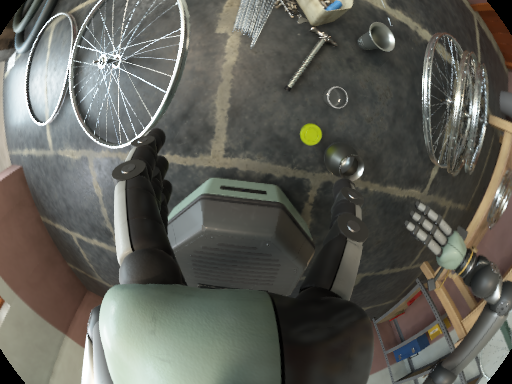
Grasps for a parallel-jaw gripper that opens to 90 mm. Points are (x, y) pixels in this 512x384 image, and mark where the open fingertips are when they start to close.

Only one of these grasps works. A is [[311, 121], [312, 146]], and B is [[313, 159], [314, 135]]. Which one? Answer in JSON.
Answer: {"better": "A", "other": "finger_hits_object"}

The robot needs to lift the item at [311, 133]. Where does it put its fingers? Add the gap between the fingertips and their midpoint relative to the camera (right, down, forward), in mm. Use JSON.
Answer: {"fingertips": [[297, 136], [322, 132]], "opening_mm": 90, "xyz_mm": [183, -192, 566]}

